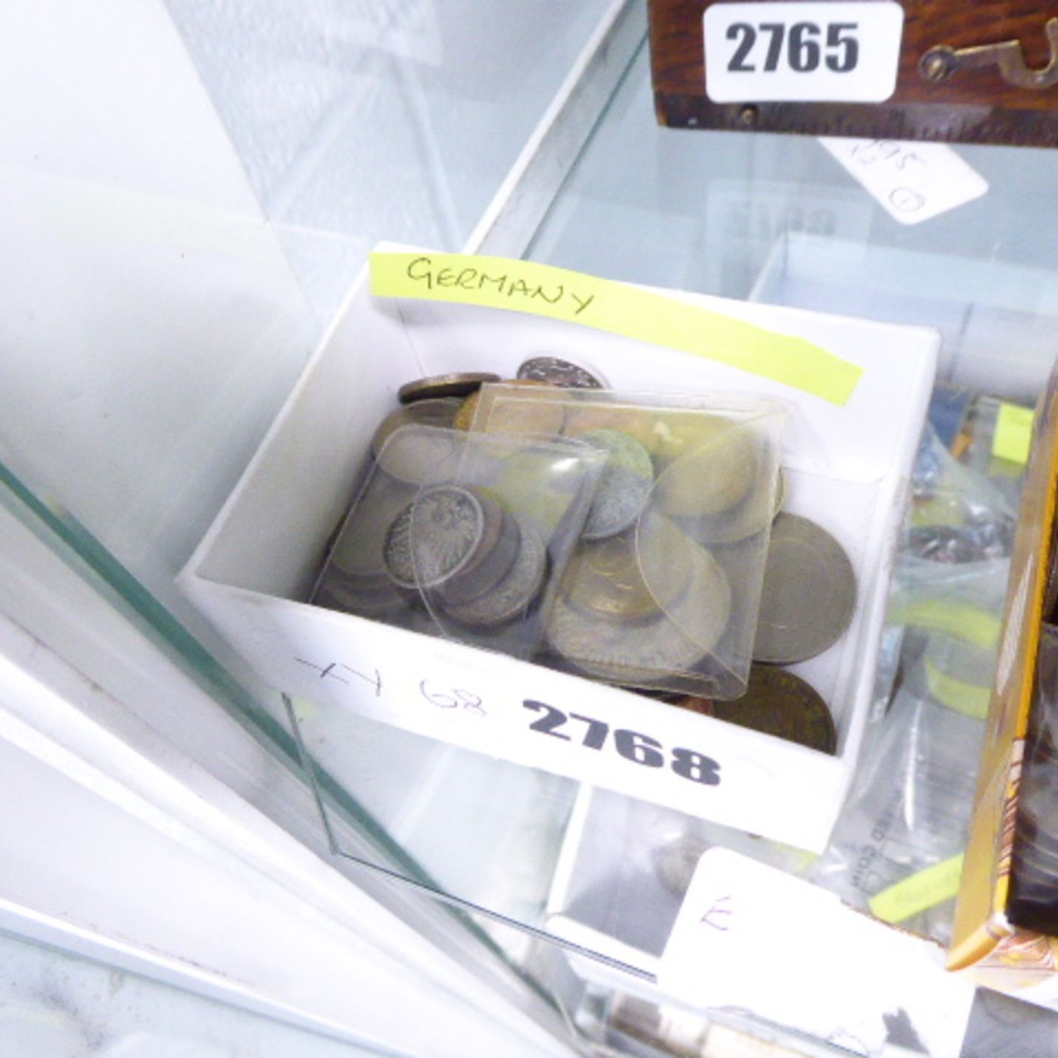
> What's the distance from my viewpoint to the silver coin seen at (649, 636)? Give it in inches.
7.7 inches
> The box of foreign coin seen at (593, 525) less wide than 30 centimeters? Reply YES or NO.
YES
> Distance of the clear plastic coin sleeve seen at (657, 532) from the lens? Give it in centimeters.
20.6 centimeters
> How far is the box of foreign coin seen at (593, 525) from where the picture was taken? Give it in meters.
0.206 meters
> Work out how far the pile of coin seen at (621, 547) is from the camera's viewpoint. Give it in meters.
0.205 meters
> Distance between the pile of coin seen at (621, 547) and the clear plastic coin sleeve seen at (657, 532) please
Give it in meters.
0.007 meters
